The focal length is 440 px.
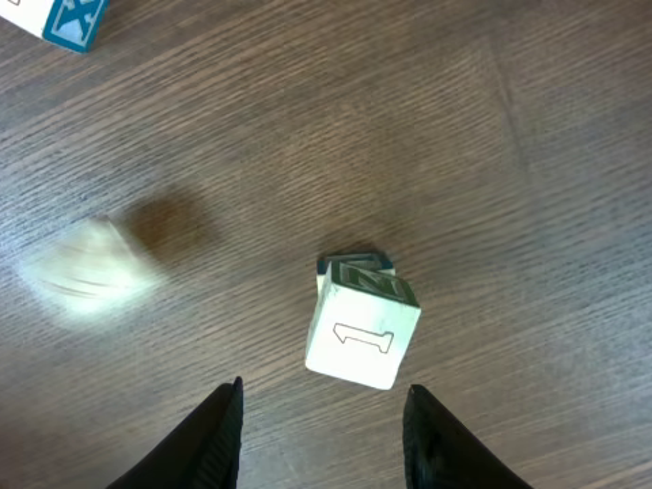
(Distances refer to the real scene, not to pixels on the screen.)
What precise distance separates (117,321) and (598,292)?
22.1 cm

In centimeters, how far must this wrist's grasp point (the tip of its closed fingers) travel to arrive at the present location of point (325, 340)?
4.8

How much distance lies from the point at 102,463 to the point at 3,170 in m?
0.15

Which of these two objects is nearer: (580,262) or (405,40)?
(405,40)

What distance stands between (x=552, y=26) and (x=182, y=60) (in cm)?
15.0

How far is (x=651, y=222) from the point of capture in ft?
0.64

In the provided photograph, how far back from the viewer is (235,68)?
0.18 m

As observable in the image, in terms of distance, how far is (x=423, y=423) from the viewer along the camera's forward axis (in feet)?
0.25

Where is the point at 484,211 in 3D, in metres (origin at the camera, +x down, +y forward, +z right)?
(-0.015, 0.192, 0.069)

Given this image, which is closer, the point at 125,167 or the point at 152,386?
the point at 125,167

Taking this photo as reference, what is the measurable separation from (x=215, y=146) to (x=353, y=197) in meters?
0.06

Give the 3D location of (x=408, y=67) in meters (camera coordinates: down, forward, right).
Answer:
(-0.072, 0.179, 0.033)

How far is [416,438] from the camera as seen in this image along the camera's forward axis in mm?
81

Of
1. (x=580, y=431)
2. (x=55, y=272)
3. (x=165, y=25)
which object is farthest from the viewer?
(x=580, y=431)

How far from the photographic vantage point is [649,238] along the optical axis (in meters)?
0.20

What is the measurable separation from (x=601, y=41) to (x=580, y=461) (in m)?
0.20

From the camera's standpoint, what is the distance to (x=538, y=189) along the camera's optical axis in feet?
0.62

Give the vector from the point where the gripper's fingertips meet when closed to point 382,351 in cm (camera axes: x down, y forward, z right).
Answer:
(0.0, 4.9, 1.9)

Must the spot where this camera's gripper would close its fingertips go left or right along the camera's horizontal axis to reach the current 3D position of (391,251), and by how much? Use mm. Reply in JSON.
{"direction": "right", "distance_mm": 30}

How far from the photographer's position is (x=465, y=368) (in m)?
0.21

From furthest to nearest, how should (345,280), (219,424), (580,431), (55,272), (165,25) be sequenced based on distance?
(580,431)
(55,272)
(165,25)
(345,280)
(219,424)

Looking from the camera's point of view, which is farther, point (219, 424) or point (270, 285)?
point (270, 285)

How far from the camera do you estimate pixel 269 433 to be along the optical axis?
0.706ft

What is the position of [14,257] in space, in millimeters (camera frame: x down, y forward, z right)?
(6, 194, -139)

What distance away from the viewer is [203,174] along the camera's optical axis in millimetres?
187

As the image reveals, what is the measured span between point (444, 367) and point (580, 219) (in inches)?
3.55

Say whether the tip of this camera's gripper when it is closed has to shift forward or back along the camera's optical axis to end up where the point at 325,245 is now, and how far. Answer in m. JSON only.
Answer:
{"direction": "forward", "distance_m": 0.100}
